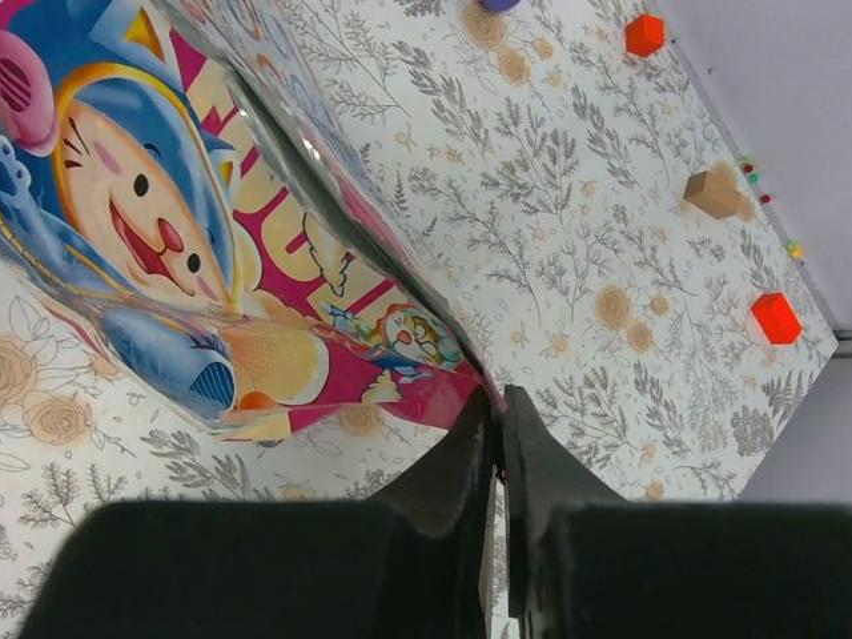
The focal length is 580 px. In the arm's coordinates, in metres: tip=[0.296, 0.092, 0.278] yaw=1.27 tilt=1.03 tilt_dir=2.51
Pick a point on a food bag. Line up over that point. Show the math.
Food bag: pixel (152, 169)
Spot straight below the gripper: (313, 377)
Error right in the picture ≈ -0.083 m
Error up in the picture ≈ 0.061 m
Picture right, in the arm's axes = (cos(yaw), sin(yaw)) = (cos(1.27), sin(1.27)) = (0.296, 0.955)
Picture up, in the arm's axes = (-sin(yaw), cos(yaw)) = (-0.955, 0.296)
Move = error right · picture right + error up · picture up = -0.083 · (0.296, 0.955) + 0.061 · (-0.955, 0.296) = (-0.083, -0.061) m
Target = tip + move = (0.296, 0.092) + (-0.083, -0.061) = (0.213, 0.031) m
Distance to move = √((-0.083)² + (-0.061)²) = 0.103 m
Lined up already (within 0.02 m)? 0.103 ≥ 0.02, so no
